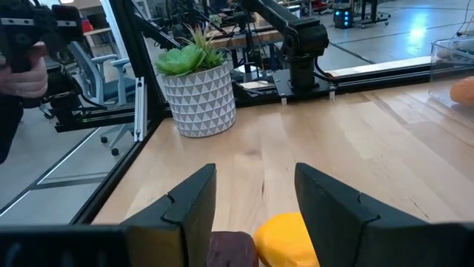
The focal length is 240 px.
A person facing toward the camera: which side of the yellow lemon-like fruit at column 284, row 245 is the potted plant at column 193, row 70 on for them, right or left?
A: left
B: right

B

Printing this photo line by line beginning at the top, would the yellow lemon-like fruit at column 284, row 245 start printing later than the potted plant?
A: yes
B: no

A

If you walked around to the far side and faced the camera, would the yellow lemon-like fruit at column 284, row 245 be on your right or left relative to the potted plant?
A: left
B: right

A

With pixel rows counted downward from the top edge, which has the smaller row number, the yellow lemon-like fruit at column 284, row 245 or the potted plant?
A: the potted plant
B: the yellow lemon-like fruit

A

